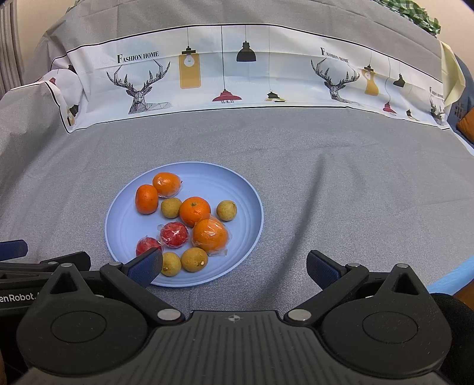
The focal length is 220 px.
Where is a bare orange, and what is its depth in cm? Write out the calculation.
Position in the image: (195, 211)
Edge pixels: (180, 218), (208, 203)
Span in the image = √((208 − 180)² + (218 − 203)²) = 32 px
Physical span ≈ 3.9 cm
Distance from the camera = focal length × physical span / span in the image = 220 × 3.9 / 32 = 26.8 cm
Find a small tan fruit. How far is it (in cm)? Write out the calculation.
Position in the image: (171, 208)
Edge pixels: (167, 218), (172, 198)
Span in the image = √((172 − 167)² + (218 − 198)²) = 21 px
Physical span ≈ 2.6 cm
Distance from the camera = focal length × physical span / span in the image = 220 × 2.6 / 21 = 27.2 cm
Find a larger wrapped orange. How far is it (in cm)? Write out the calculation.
Position in the image: (210, 236)
Edge pixels: (194, 226), (226, 244)
Span in the image = √((226 − 194)² + (244 − 226)²) = 37 px
Physical span ≈ 4.0 cm
Distance from the camera = focal length × physical span / span in the image = 220 × 4.0 / 37 = 23.8 cm
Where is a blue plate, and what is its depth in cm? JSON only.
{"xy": [237, 189], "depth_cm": 31.0}
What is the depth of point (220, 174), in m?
0.33
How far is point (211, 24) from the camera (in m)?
0.49
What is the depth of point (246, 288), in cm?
21.8
